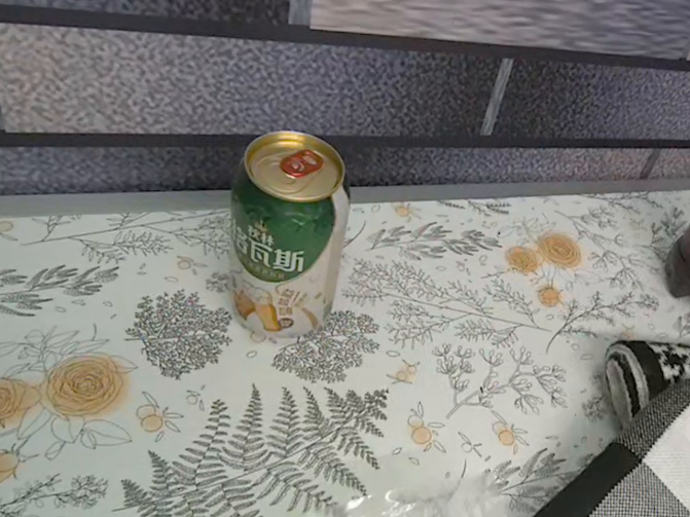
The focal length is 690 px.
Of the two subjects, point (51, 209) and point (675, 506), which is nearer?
point (675, 506)

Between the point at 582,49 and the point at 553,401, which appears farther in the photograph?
the point at 582,49

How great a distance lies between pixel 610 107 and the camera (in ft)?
2.037

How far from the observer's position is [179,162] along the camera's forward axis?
557 mm

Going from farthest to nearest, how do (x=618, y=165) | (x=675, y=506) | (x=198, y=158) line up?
(x=618, y=165) > (x=198, y=158) > (x=675, y=506)

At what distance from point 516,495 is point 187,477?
0.193 meters

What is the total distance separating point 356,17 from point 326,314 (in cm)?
19.6

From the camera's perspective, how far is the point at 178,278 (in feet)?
1.615

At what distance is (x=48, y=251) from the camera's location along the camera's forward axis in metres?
0.493

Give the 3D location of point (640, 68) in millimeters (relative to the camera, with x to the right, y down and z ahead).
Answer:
(268, -161, 595)

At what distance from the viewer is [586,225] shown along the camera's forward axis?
0.602 meters

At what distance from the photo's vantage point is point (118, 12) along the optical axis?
1.542 feet

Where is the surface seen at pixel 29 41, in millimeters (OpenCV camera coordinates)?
(-179, -119, 475)

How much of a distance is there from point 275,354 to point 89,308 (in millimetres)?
112

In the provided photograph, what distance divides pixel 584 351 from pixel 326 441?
21.1cm

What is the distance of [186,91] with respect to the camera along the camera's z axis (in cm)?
51.9

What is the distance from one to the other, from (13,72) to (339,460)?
0.979 feet

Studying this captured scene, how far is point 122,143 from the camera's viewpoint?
537 mm

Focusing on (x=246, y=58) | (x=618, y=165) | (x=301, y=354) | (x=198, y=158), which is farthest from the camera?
(x=618, y=165)

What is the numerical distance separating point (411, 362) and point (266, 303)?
0.350 feet

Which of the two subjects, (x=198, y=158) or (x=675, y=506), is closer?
(x=675, y=506)

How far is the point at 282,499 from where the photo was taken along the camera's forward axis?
39.9 cm

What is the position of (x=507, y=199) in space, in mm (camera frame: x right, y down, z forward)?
(147, -48, 603)
